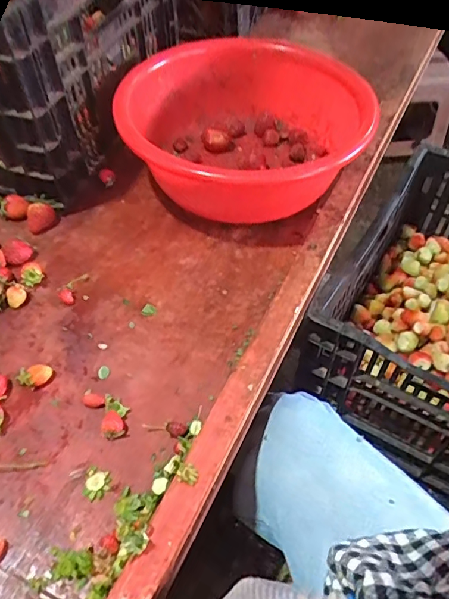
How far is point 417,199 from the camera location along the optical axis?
76.2 centimetres

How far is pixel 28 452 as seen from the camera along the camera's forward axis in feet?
1.413

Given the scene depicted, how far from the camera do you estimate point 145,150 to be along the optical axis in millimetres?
536

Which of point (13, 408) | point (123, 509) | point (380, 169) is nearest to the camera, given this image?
point (123, 509)

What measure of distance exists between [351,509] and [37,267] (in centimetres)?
41.1

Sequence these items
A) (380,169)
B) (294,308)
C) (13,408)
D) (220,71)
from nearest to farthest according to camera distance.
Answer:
(13,408), (294,308), (220,71), (380,169)

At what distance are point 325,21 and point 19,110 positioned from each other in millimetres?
805

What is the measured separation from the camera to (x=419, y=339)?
65.6 cm

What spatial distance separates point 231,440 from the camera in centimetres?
42.0

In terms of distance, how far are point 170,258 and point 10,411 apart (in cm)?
24.4

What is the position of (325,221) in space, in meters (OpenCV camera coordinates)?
(0.125, -0.097, 0.591)

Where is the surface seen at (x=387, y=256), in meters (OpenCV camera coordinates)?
(0.272, -0.071, 0.794)

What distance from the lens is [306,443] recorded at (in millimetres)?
456

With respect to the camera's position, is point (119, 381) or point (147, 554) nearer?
point (147, 554)

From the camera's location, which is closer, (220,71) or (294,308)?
(294,308)

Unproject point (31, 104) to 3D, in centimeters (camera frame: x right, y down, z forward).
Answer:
(-20.6, -20.8, 50.9)

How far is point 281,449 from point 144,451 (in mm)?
132

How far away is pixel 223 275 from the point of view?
562 millimetres

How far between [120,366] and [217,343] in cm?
10.2

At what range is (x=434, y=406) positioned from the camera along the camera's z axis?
53.1 cm

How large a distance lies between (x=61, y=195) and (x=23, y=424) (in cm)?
29.8

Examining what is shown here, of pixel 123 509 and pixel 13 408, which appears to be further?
pixel 13 408

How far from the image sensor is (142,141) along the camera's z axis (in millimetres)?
540
